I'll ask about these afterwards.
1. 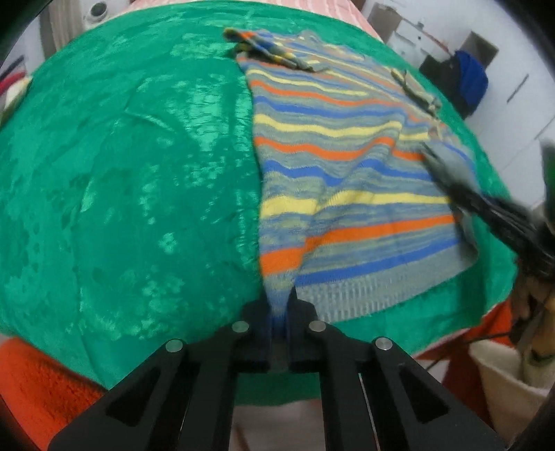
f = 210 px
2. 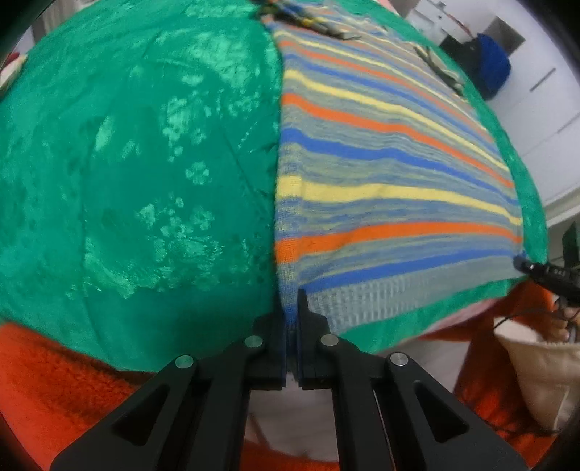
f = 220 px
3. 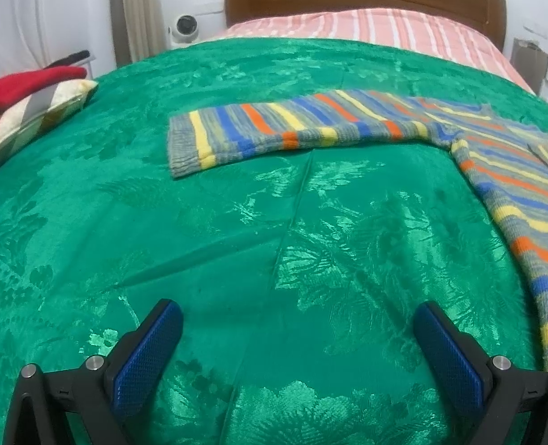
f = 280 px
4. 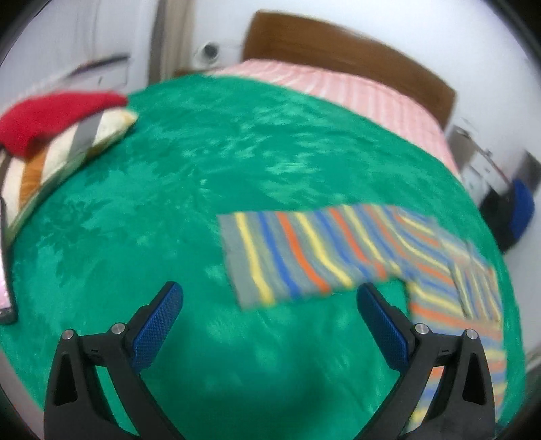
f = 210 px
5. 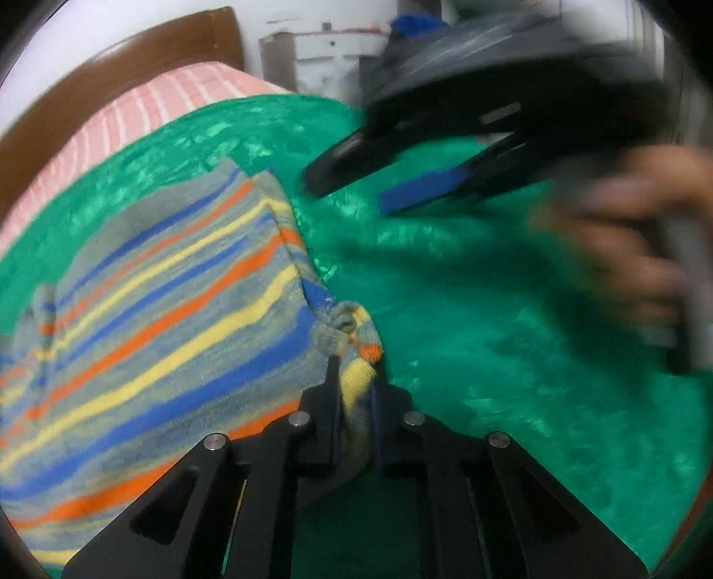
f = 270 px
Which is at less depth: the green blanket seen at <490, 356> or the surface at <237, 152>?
I'd say the green blanket seen at <490, 356>.

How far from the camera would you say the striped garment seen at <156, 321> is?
Depth: 145 mm.

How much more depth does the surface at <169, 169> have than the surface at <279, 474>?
The surface at <169, 169> is farther by 270 mm.

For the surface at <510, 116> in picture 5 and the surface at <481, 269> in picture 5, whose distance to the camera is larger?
Probably the surface at <481, 269> in picture 5.

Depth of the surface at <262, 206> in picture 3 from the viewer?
Maybe 136 mm.

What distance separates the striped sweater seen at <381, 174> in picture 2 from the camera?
About 130 mm from the camera.

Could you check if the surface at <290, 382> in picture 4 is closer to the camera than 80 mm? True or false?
False.

